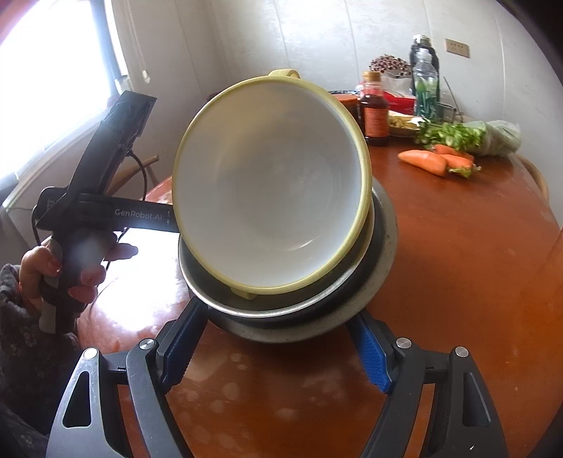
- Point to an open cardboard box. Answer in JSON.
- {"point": null}
